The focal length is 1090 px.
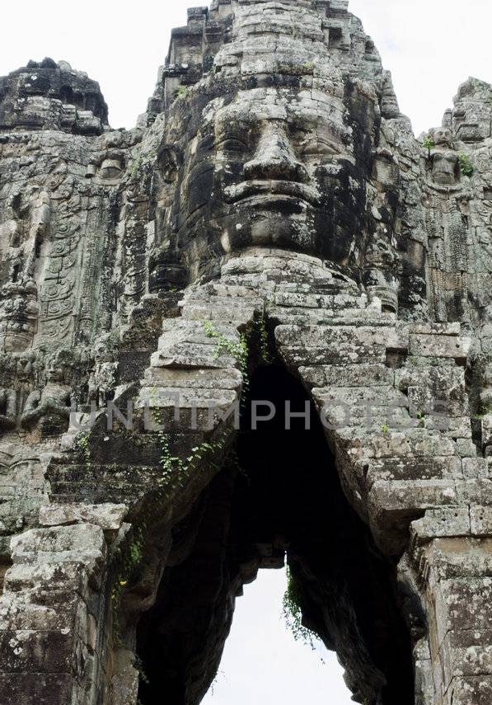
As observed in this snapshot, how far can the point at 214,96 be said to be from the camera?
41.6 ft

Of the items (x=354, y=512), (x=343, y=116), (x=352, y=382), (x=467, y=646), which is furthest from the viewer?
(x=343, y=116)

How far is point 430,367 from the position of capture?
8.91 meters

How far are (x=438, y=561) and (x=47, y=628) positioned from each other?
2691mm

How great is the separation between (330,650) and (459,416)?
5573mm

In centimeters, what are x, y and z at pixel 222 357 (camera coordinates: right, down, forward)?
(-19, 4, 890)

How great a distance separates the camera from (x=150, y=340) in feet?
31.5

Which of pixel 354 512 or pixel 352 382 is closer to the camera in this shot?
pixel 352 382

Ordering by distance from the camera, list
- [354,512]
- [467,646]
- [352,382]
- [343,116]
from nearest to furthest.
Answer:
[467,646]
[352,382]
[354,512]
[343,116]

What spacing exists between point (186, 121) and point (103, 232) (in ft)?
6.54

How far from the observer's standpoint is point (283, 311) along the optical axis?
9.42m

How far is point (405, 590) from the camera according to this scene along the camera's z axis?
8.06 metres

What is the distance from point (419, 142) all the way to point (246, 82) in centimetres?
321

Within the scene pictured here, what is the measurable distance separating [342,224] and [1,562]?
4886 millimetres

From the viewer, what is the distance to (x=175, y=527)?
8.93 metres

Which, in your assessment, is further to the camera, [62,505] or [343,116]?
[343,116]

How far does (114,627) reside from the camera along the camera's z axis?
27.0 ft

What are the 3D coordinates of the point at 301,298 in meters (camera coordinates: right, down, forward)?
(0.48, -0.47, 9.62)

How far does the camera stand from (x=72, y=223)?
14.1 metres

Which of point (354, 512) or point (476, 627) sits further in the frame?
point (354, 512)

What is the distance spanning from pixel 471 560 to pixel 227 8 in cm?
970

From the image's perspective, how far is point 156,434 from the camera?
8392mm

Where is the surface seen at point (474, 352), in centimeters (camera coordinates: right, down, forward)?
(250, 0, 1196)
